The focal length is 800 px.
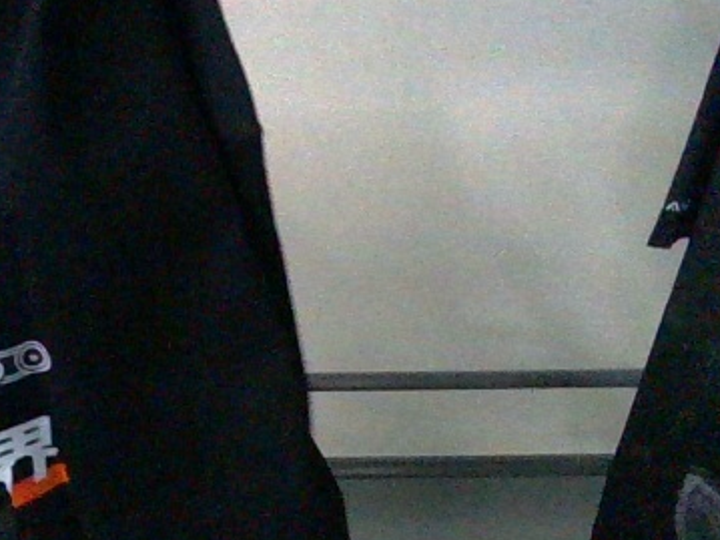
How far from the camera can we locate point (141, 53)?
0.203 m

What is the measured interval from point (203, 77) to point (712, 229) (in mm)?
621

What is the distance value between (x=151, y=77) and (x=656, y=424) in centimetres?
74.4

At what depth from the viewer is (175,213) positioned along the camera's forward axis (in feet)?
0.713

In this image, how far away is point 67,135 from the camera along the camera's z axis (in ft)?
0.650

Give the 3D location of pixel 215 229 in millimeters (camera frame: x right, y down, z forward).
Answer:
(-41, -11, 225)

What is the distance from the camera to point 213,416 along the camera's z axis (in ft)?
0.796

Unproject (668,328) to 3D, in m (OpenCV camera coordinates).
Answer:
(0.288, 0.056, 0.785)

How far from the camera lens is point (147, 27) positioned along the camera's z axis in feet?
0.664

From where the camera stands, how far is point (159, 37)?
20.4 cm

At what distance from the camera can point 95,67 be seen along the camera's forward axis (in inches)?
7.77

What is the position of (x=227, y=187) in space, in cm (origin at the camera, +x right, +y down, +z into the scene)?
(-3.7, -2.3, 22.3)

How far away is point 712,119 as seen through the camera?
689 mm

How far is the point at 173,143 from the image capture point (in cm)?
21.1
